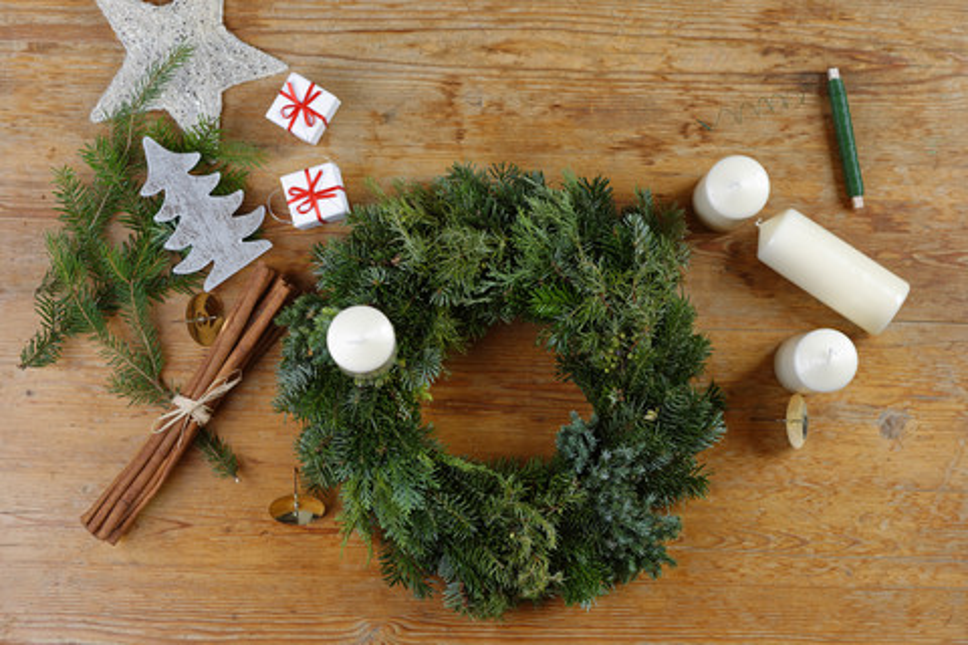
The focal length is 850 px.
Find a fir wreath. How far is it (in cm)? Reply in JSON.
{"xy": [595, 347], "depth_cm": 59.7}
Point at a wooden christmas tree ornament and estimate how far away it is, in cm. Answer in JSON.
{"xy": [200, 216], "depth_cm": 65.7}
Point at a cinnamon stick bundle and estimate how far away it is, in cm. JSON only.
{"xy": [206, 375], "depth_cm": 65.8}
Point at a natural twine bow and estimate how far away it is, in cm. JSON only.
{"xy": [194, 406], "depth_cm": 65.0}
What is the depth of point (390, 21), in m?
0.682
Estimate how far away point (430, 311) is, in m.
0.610
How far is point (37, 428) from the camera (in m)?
0.676
